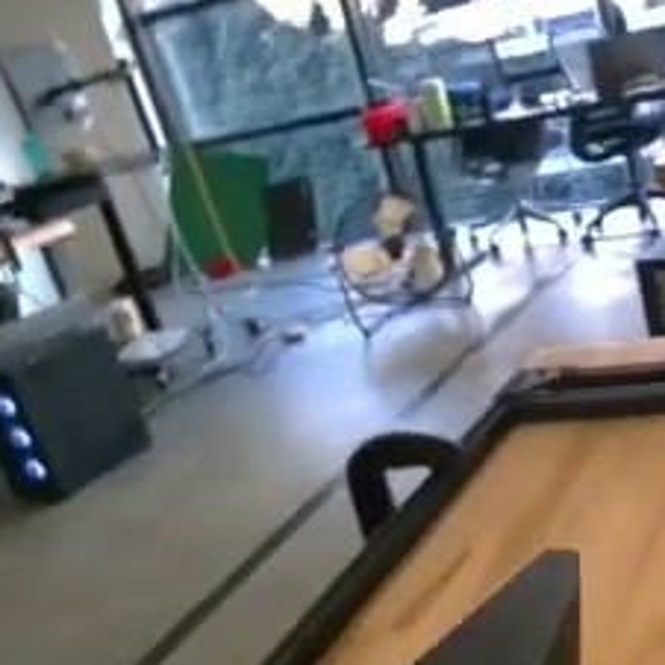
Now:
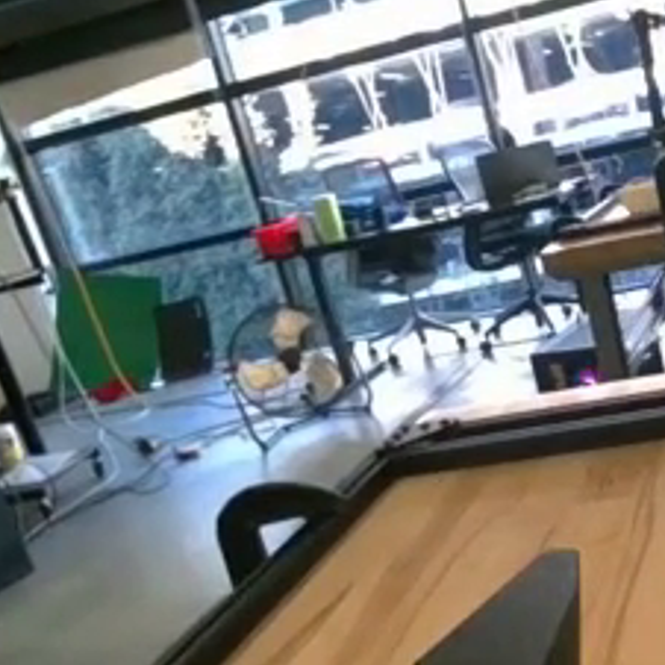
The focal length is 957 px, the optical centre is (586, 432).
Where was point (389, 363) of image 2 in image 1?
[490, 253]
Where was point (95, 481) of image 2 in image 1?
[207, 359]
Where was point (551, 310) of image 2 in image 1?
[655, 204]
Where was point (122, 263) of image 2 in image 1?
[232, 140]
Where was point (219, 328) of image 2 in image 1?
[322, 206]
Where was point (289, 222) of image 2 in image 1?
[396, 107]
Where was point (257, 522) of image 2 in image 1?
[384, 466]
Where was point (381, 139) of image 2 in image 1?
[486, 10]
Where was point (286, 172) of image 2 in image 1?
[391, 43]
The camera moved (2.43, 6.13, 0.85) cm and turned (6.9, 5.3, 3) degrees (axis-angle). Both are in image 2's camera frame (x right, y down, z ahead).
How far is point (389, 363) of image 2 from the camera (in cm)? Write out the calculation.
In image 1: (490, 253)
Lens distortion: small
With the camera's turn undone = (490, 253) rotated by (-6.9, -5.3, -3) degrees = (395, 376)
Shift in y = 376 - 363 = 13 px
Pixels from centre = 376 - 432 = -56 px
Depth = (focal length · move down - pixels from centre · move ahead) / shift = (957 · 6.13 - (-56) · 0.85) / 13 = (5866.41 - (-47.6)) / 13 = 5914.01 / 13 = 454.9 cm
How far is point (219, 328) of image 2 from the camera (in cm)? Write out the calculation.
In image 1: (322, 206)
Lens distortion: small
With the camera's turn undone = (322, 206) rotated by (-6.9, -5.3, -3) degrees = (222, 336)
Shift in y = 336 - 328 = 8 px, too small to triangulate
Depth by eye ≈ 492.6 cm
